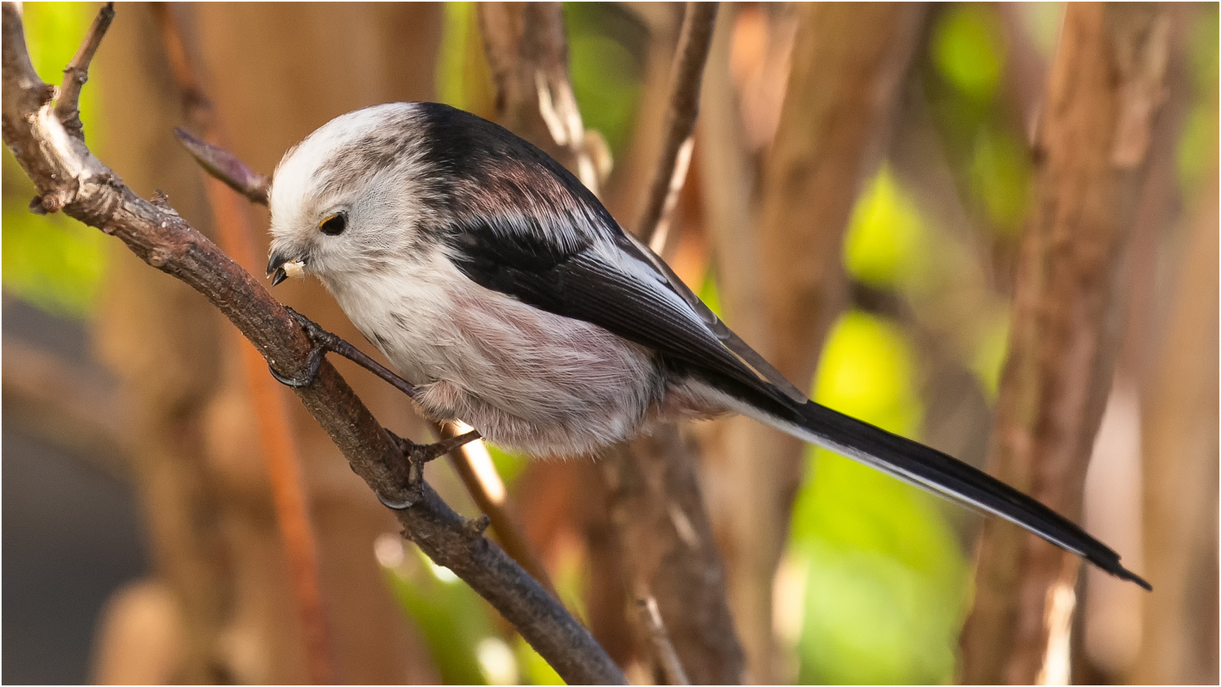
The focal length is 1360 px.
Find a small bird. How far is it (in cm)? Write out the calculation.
Location: (549, 305)
Endpoints: (274, 176), (1146, 586)
Apparent size = sqrt((1146 - 274)**2 + (586 - 176)**2) = 964 px
True size ~ 13.5 cm
Distance from the camera = focal length * true size / apparent size = 1360 * 13.5 / 964 = 19.0 cm
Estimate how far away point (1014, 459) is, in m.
0.249
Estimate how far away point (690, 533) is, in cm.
23.6
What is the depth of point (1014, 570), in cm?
24.8
